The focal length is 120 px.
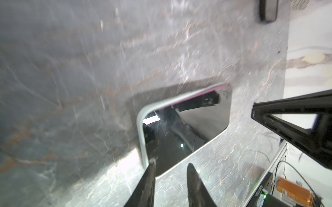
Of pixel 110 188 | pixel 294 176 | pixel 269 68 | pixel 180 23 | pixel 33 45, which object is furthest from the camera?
pixel 294 176

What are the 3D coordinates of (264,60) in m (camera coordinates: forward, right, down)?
(0.277, 0.225, -0.092)

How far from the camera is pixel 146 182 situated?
71 mm

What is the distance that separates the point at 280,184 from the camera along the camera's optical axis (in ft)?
1.465

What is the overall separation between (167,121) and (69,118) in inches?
3.06

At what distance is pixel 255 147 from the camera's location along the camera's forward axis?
0.987 ft

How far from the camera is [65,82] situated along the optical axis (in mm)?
80

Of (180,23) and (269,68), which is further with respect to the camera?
(269,68)

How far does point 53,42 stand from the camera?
74 millimetres

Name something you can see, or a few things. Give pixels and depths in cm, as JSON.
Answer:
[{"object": "white-rimmed phone case", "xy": [141, 125], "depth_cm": 10.3}]

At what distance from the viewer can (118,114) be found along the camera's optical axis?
0.334 ft

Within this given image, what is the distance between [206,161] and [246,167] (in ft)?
0.546

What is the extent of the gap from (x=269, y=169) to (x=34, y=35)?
581 mm

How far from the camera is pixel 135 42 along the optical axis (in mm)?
103

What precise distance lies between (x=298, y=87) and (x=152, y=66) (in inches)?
23.76

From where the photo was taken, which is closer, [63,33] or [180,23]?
[63,33]

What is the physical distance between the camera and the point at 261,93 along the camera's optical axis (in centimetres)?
29.0

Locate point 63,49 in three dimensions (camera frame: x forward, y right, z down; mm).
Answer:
(78, -71, -33)
